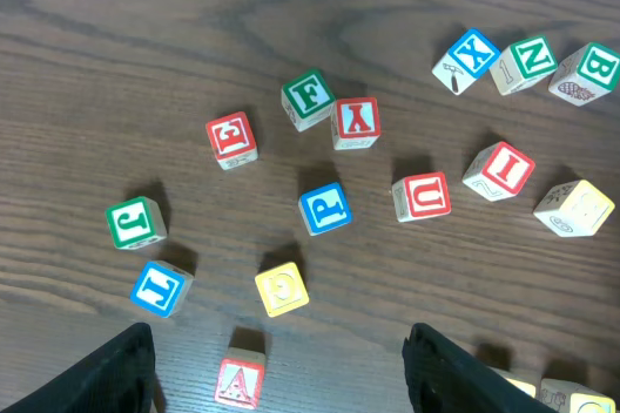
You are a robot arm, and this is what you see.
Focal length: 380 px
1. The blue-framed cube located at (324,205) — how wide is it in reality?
That'd be about 0.032 m.
